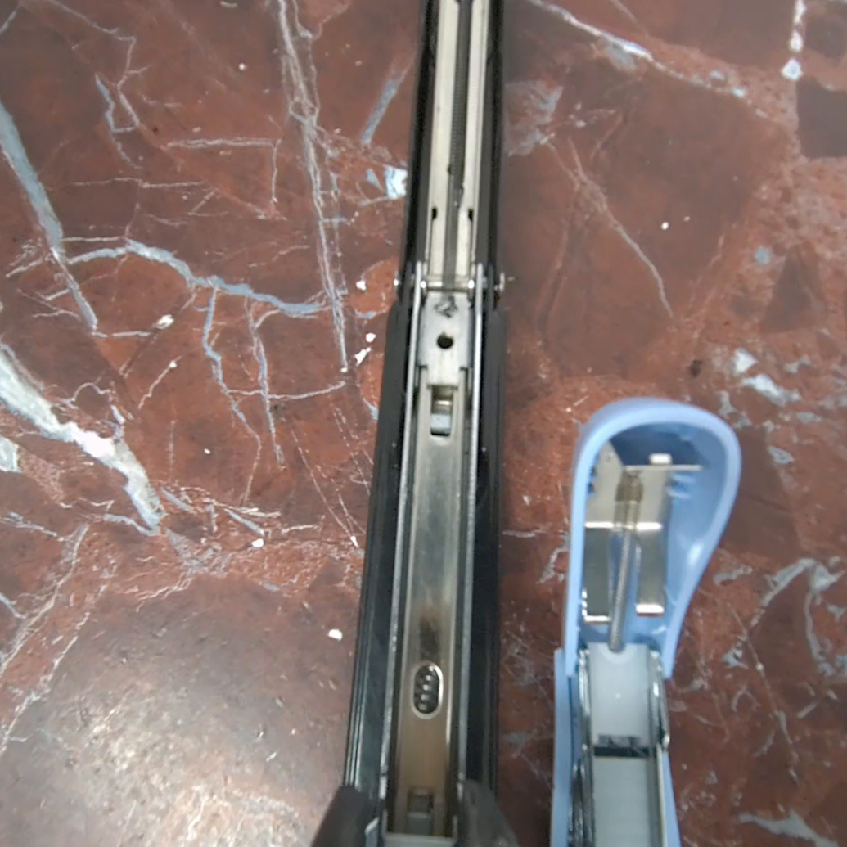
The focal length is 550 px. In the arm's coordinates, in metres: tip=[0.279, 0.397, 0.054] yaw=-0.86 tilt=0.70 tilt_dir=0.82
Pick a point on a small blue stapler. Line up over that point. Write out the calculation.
Small blue stapler: at (631, 680)
Where the gripper would land: (403, 798)
Error right in the image: about 0.048 m
Error up in the image: about 0.018 m
Image right, in the arm's axes = (cos(yaw), sin(yaw)) = (cos(-0.86), sin(-0.86)) = (0.652, -0.758)
Image up, in the arm's axes = (-sin(yaw), cos(yaw)) = (0.758, 0.652)
Move = error right * image right + error up * image up = 0.048 * (0.652, -0.758) + 0.018 * (0.758, 0.652) = (0.045, -0.025) m
Goal = tip + move = (0.279, 0.397) + (0.045, -0.025) = (0.324, 0.372) m
Distance to move = sqrt(0.045^2 + (-0.025)^2) = 0.051 m
Lined up already (within 0.02 m)? 0.051 >= 0.02, so no
